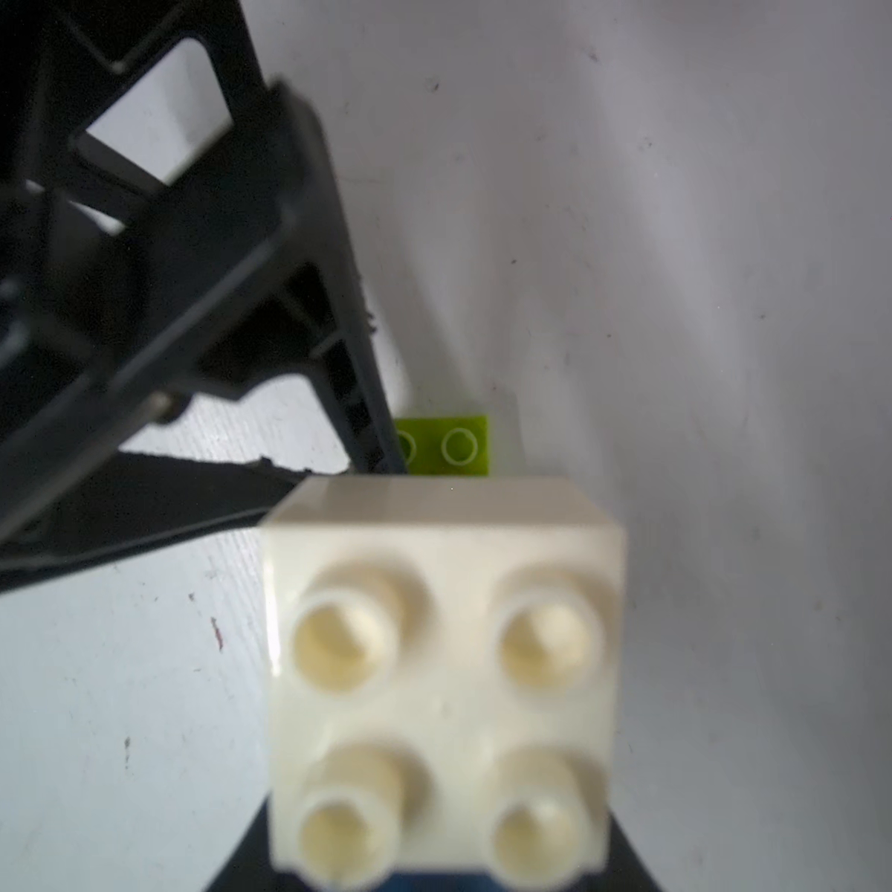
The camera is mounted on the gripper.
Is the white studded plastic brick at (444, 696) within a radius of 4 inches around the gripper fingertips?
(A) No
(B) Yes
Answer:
(B) Yes
